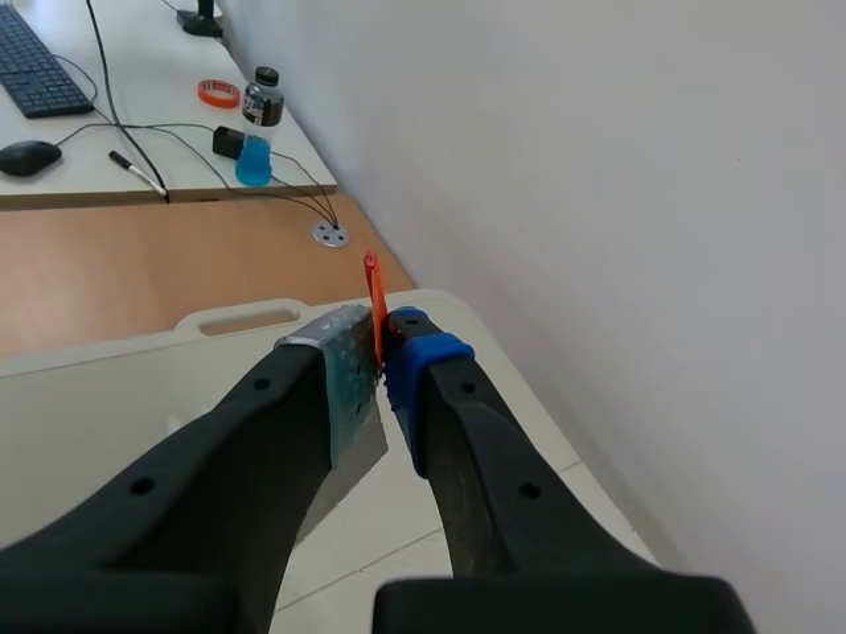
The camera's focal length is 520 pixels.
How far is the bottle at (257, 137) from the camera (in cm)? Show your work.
Physical size ≈ 22.3 cm
Edge pixels: (251, 185), (268, 67)
Apparent size = sqrt((268 - 251)^2 + (185 - 67)^2) = 119 px
Distance from the camera = focal length * physical size / apparent size = 520 * 22.3 / 119 = 97.4 cm
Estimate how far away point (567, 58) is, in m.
0.64
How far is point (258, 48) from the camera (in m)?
1.33
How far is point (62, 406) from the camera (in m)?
0.41
